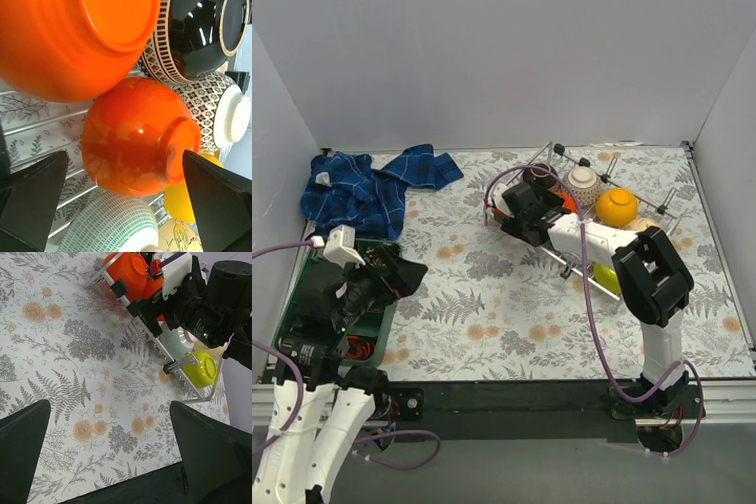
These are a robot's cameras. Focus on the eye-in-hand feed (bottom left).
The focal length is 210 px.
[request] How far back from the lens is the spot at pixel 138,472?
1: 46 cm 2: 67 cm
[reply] 1
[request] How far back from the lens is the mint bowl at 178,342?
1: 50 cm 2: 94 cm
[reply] 1
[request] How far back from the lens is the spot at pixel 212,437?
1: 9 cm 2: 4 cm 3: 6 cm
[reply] 1
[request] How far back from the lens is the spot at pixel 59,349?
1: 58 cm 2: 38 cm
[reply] 2
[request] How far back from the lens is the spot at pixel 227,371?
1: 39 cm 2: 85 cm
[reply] 2
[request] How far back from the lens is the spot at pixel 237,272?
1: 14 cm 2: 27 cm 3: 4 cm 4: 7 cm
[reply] 2
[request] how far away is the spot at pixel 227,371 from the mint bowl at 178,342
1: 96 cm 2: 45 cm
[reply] 2
